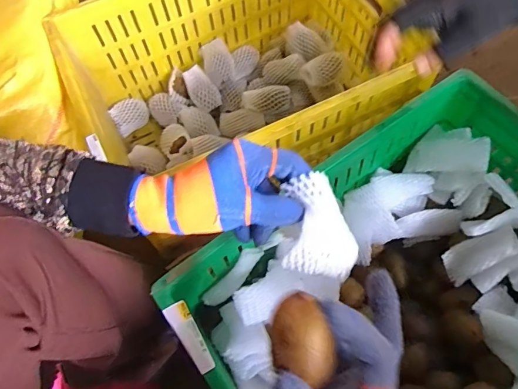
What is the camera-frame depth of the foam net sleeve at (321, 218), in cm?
32.9
